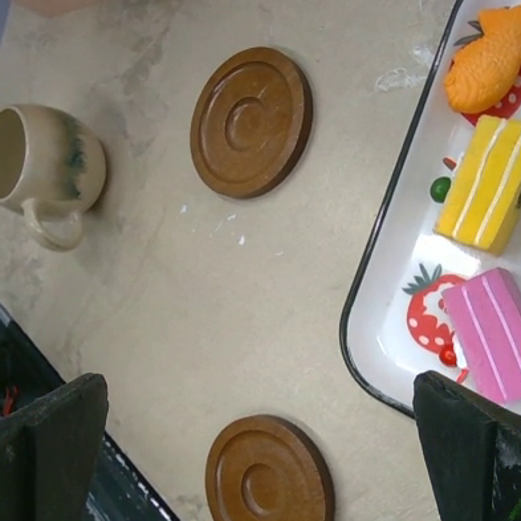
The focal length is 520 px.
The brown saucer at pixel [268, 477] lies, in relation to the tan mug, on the right side of it in the image.
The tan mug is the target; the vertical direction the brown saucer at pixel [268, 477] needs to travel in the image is up.
